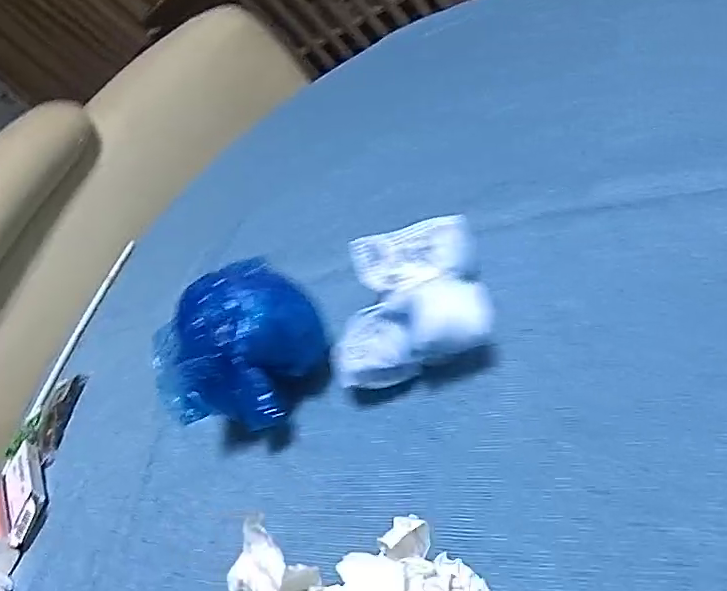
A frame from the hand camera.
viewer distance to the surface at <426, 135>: 16 inches
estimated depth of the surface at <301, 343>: 10 inches
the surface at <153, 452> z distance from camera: 13 inches
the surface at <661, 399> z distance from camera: 6 inches
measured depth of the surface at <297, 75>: 40 inches
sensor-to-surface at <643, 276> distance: 8 inches
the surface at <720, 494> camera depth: 5 inches
